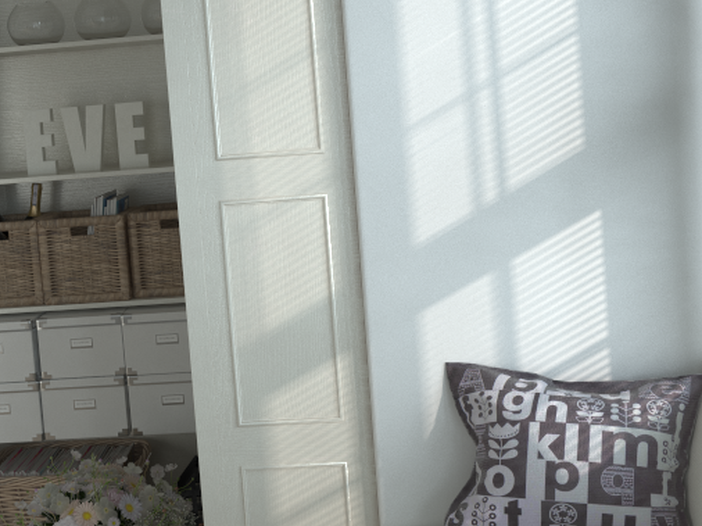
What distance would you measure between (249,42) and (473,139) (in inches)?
21.1

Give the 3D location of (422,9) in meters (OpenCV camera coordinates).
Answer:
(0.15, -0.55, 2.64)

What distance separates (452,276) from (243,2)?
2.49 feet

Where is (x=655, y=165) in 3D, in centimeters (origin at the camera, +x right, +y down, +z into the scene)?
(65, -21, 269)

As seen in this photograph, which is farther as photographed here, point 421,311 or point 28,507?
point 28,507

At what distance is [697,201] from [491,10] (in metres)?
0.60

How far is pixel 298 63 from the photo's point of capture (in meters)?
2.70

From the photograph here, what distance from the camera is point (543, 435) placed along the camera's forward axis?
2600 mm

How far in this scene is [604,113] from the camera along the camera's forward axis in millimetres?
2673

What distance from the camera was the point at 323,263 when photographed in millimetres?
2763

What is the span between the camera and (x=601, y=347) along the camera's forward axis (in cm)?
275

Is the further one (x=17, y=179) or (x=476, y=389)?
(x=17, y=179)

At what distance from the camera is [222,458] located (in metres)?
2.83

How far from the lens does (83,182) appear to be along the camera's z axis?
13.4 feet

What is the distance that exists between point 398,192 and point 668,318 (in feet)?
2.09

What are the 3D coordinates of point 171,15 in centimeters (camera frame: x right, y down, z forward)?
(-40, -55, 268)

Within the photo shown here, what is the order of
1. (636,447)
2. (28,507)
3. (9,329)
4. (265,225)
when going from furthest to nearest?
(9,329) > (28,507) > (265,225) > (636,447)

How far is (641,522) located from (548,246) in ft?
1.94

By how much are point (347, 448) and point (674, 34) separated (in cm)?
115

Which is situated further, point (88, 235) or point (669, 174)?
point (88, 235)

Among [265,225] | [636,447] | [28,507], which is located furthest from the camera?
[28,507]

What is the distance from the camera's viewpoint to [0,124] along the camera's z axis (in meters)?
4.06

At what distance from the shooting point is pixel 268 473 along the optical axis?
283 cm
